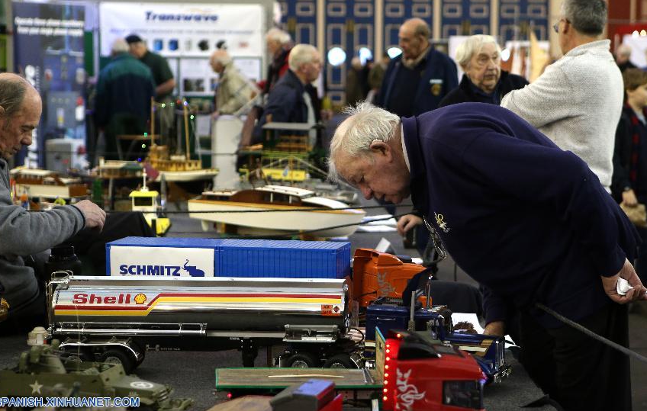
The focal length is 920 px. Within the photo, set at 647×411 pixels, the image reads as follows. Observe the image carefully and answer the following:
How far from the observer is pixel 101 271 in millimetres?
3938

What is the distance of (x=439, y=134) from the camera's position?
2.47 meters

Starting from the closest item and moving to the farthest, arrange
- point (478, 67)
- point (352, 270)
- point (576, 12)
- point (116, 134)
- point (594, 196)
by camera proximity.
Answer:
point (594, 196)
point (352, 270)
point (576, 12)
point (478, 67)
point (116, 134)

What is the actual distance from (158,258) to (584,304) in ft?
4.80

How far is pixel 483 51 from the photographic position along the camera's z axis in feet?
16.3

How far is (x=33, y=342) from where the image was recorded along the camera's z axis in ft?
8.81

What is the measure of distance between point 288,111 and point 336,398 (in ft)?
19.1

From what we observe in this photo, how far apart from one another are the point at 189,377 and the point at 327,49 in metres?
20.5

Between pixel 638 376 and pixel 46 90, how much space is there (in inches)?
322

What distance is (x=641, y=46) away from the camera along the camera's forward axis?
15.4m

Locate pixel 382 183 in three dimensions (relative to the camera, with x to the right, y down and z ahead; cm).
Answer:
(17, -6, 262)

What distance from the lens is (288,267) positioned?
3190 mm

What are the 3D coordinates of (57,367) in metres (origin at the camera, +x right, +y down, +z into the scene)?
(-0.60, 0.37, 2.10)

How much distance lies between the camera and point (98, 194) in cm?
651

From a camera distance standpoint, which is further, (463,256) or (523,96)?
(523,96)

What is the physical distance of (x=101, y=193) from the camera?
6609 millimetres

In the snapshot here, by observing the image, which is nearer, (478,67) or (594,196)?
(594,196)

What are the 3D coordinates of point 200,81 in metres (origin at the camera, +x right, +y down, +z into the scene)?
(-1.59, -1.59, 11.90)

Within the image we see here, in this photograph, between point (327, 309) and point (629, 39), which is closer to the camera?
point (327, 309)

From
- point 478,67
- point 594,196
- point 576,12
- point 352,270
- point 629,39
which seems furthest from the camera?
point 629,39

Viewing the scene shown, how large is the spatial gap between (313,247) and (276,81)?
20.1ft

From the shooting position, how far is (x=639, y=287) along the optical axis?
267 cm

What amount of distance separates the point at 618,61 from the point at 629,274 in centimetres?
1189
